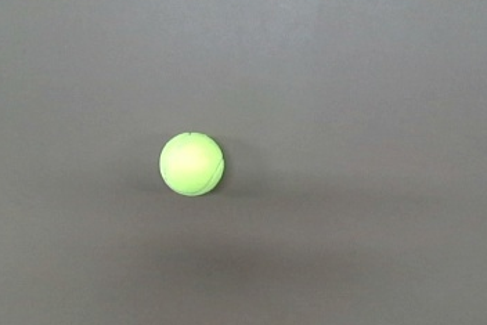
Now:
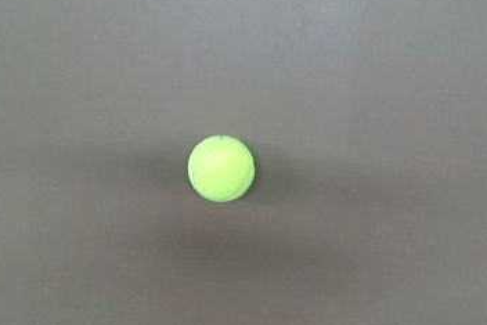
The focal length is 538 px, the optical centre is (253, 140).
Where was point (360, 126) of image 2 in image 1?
[324, 116]
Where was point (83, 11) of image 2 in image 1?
[52, 22]
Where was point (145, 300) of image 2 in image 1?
[128, 298]
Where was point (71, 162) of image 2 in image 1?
[49, 167]
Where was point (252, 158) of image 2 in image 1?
[221, 151]
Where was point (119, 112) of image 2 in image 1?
[92, 117]
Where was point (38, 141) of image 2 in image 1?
[16, 149]
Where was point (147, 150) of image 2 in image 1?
[121, 151]
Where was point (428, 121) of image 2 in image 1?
[389, 107]
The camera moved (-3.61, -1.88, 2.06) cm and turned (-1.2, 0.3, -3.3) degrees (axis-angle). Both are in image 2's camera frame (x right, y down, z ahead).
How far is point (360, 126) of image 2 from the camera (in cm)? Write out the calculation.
Match in image 1: (324, 116)
Lens distortion: small
With the camera's turn undone = (324, 116) rotated by (1.2, -0.3, 3.3) degrees = (323, 109)
Shift in x = 323 − 360 = -37 px
Pixels from centre = 323 − 253 = 70 px
Depth = (focal length × move right − pixels from centre × move ahead) ÷ shift = (538 × (-3.61) − 70 × 2.06) ÷ (-37) = (-1942.18 − 144.2) ÷ (-37) = -2086.38 ÷ (-37) = 56.4 cm
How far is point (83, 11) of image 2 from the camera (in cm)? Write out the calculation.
Match in image 1: (52, 22)
Lens distortion: small
With the camera's turn undone = (52, 22) rotated by (1.2, -0.3, 3.3) degrees = (55, -2)
Shift in x = 55 − 83 = -28 px
Pixels from centre = 55 − 253 = -198 px
Depth = (focal length × move right − pixels from centre × move ahead) ÷ shift = (538 × (-3.61) − (-198) × 2.06) ÷ (-28) = (-1942.18 − (-407.88)) ÷ (-28) = -1534.3 ÷ (-28) = 54.8 cm
